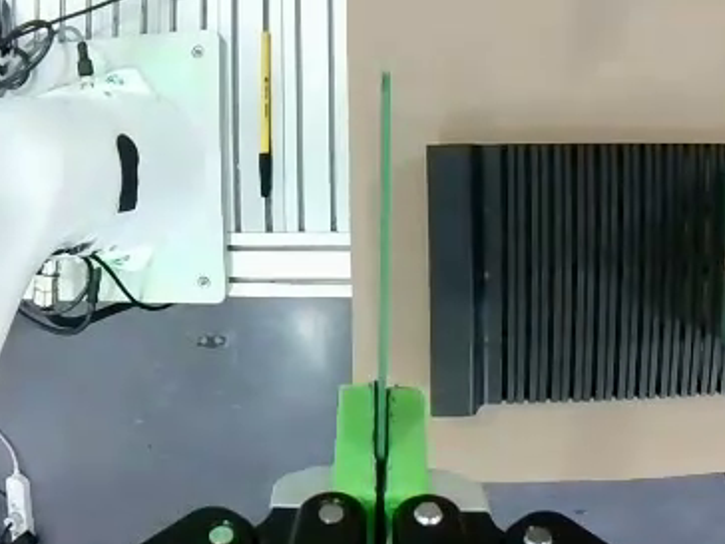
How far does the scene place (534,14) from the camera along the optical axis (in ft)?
1.52

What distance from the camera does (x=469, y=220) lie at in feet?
1.46

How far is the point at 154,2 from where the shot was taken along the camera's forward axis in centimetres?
61.8

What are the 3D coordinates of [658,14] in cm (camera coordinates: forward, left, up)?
(45.5, -21.2, 18.2)

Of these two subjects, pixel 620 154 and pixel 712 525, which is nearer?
pixel 620 154

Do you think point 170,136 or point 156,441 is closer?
point 170,136

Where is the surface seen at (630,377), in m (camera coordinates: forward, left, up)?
(0.472, -0.187, -0.075)

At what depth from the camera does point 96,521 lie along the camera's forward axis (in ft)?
5.12

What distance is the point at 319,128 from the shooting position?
62.3 centimetres

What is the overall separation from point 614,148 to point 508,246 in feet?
0.32

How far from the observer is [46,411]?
153.0 centimetres

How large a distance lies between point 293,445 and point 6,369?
2.318 ft

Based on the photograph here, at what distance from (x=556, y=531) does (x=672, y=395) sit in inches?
16.56

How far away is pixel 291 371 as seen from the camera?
1444 millimetres

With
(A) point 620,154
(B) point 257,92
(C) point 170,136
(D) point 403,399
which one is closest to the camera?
(D) point 403,399

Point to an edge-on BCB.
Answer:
[383, 238]

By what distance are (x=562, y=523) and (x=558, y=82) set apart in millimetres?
417

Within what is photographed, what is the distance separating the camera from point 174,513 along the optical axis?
1.53 metres
